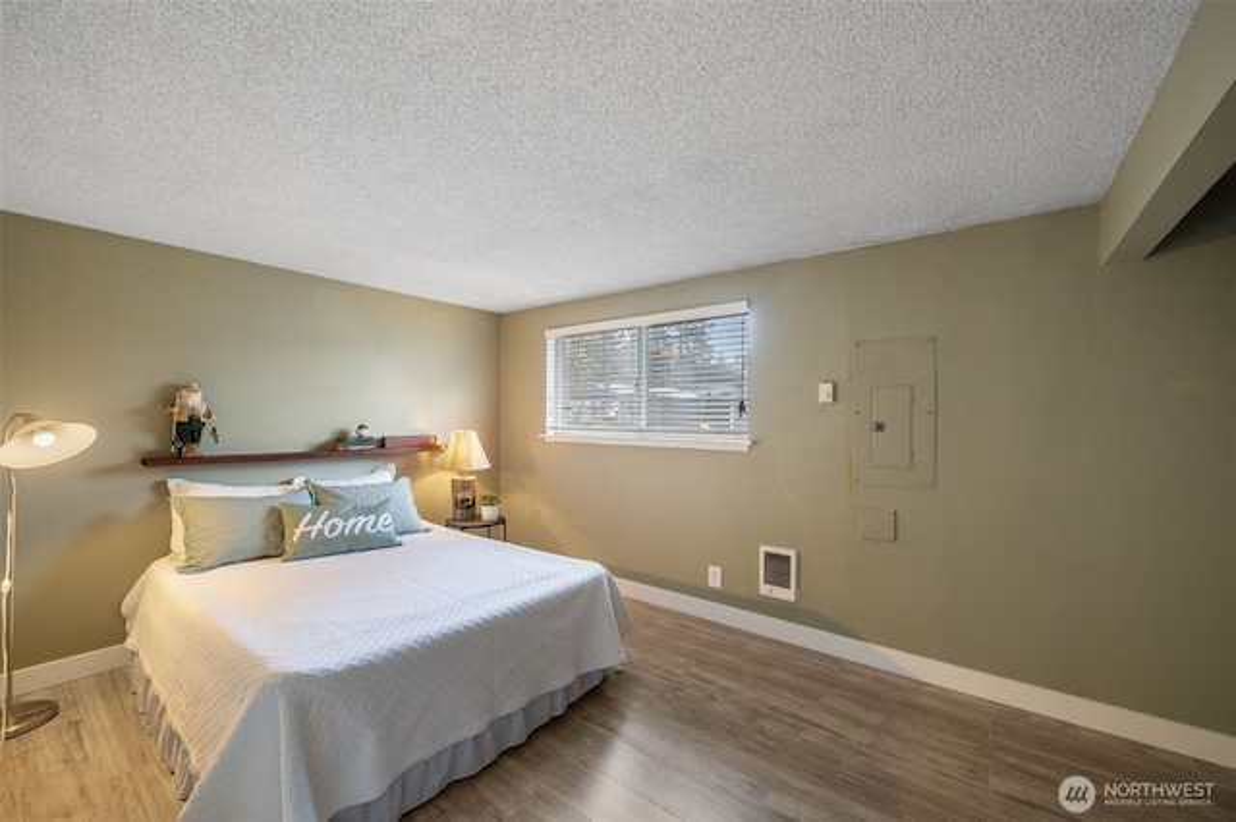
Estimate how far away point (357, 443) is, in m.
3.641
